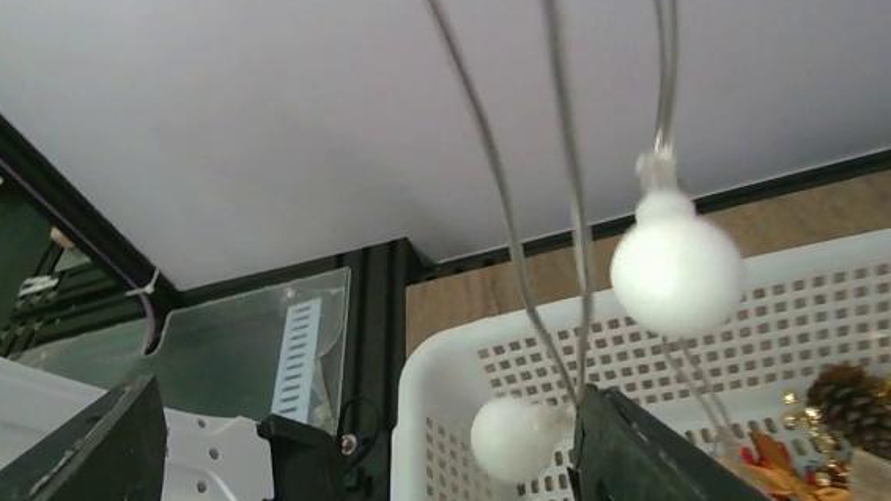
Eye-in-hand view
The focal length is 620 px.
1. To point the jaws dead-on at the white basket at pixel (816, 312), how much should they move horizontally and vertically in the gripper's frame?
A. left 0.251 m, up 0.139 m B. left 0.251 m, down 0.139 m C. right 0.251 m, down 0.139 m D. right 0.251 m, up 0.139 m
C
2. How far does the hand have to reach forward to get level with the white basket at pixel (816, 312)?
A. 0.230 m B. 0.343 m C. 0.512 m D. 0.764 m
A
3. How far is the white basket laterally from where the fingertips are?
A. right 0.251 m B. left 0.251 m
A
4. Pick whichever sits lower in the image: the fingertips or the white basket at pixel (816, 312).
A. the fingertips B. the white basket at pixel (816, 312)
A
